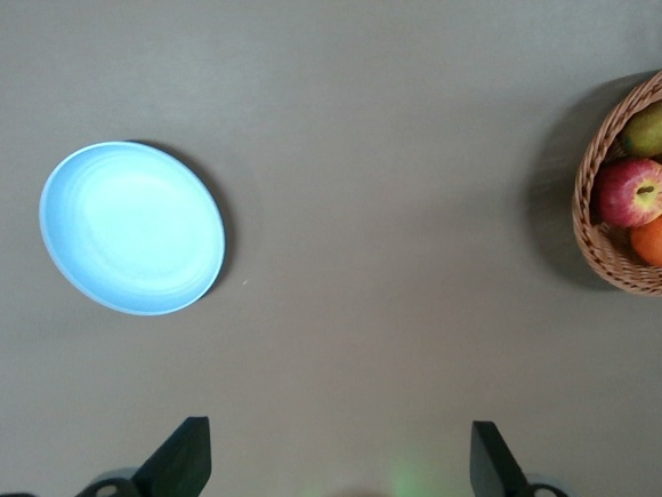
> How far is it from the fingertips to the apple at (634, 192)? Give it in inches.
16.2 inches
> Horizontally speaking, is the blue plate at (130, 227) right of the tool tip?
No
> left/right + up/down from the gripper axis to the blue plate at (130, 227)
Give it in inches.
Left by 10.4 inches, up by 3.6 inches
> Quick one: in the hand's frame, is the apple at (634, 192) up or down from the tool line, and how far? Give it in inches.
Up by 4.9 inches
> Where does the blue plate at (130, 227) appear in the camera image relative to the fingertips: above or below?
Above
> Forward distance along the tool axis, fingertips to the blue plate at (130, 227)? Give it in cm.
34.9 centimetres
